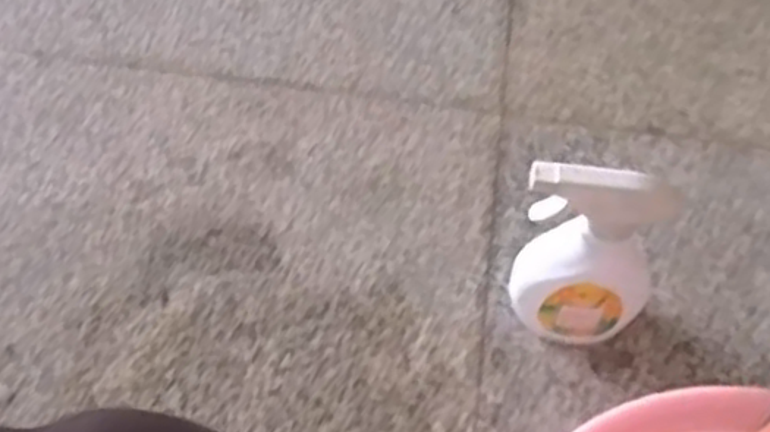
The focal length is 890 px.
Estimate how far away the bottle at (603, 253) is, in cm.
59.3
